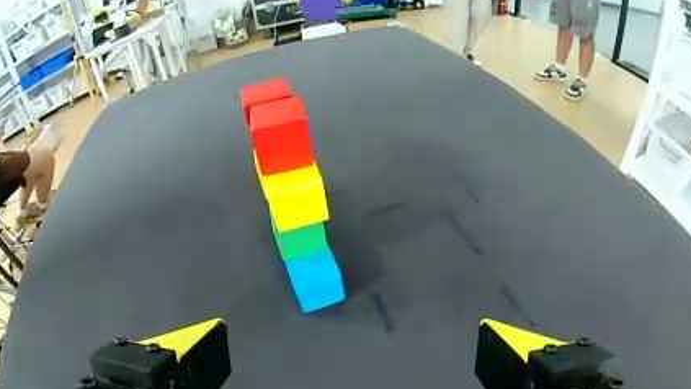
What's the grasp width for the red cube at (x=280, y=129)? Roughly is fine. -> Around 3 cm, I'd say.
Give an estimate of the distance between the red cube at (x=280, y=129) and the yellow cube at (x=298, y=203). Roughly is fine. -> 4 cm
Depth estimate for the red cube at (x=280, y=129), please. Roughly is fine. -> 17 cm.
